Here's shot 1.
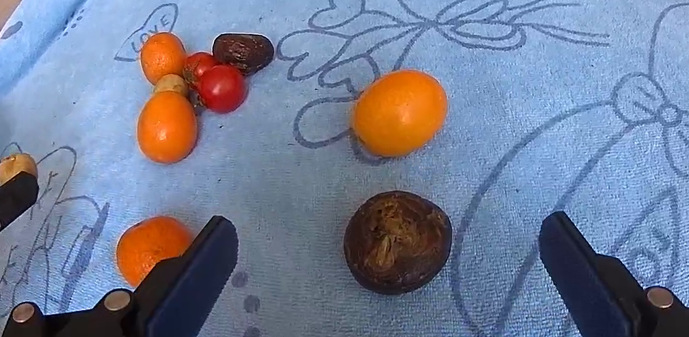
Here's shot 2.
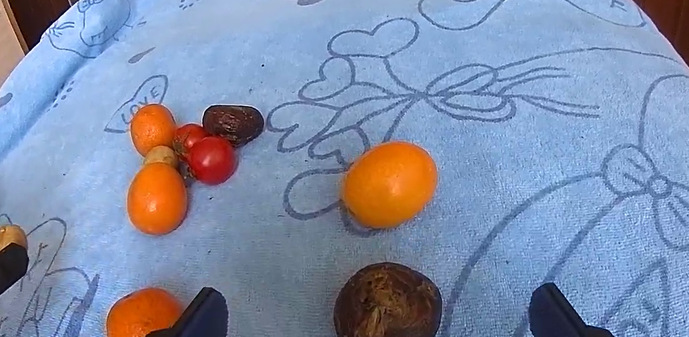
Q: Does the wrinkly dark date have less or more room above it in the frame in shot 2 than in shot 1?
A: more
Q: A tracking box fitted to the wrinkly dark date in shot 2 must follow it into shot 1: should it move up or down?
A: up
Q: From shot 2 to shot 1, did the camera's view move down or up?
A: down
